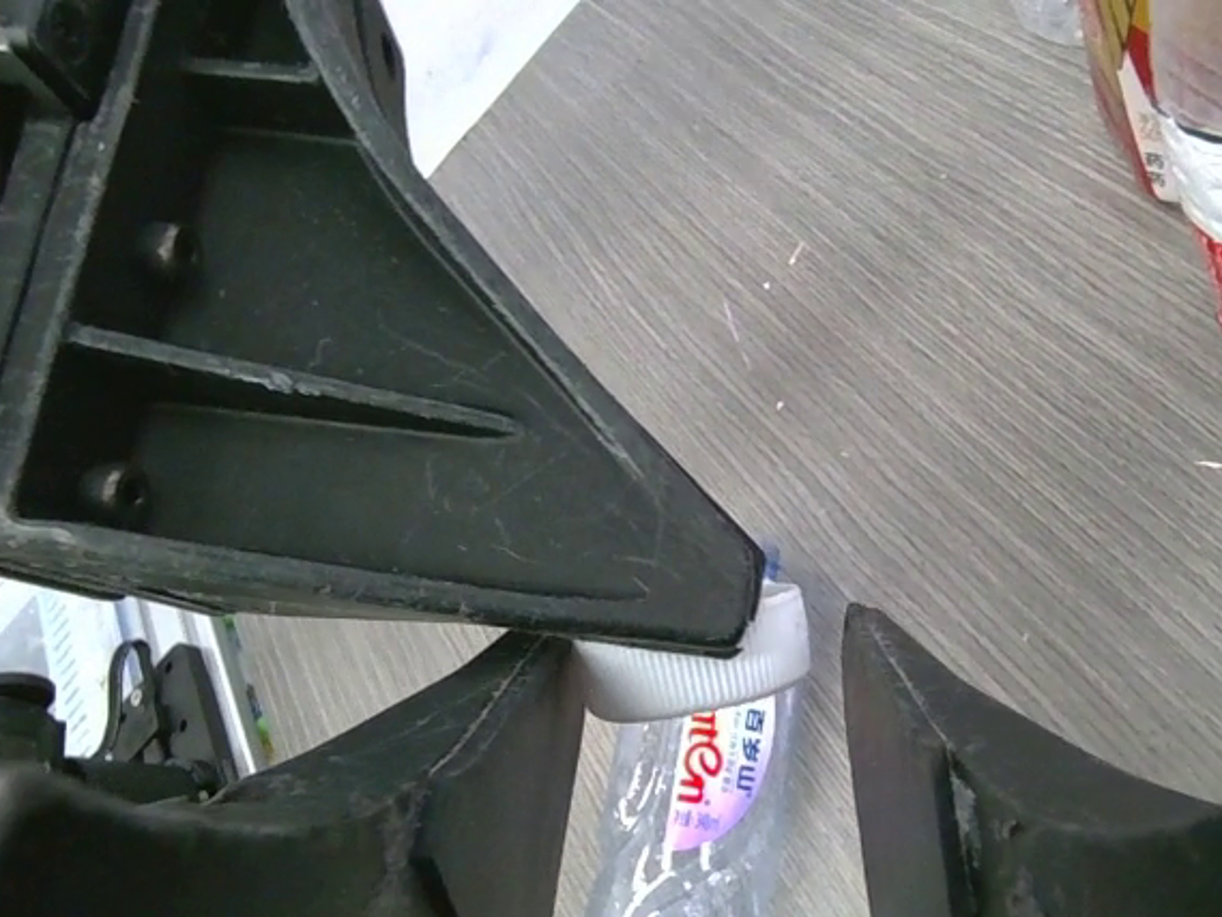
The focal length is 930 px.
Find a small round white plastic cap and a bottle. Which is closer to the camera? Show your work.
Small round white plastic cap: at (645, 686), depth ≈ 12.2 cm
Bottle: at (681, 892), depth ≈ 25.8 cm
Comparison: 12.2 < 25.8
Closer to the camera: small round white plastic cap
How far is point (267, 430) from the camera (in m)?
0.11
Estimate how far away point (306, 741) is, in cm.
43.0
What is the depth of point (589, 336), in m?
0.42
